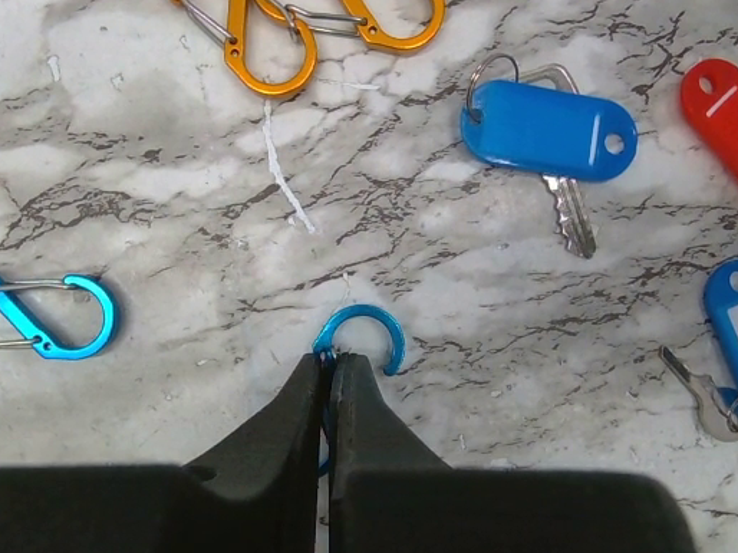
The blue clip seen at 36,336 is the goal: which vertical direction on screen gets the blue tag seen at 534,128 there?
down

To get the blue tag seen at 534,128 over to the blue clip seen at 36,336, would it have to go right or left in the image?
left

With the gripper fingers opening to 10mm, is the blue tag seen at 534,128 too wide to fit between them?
yes

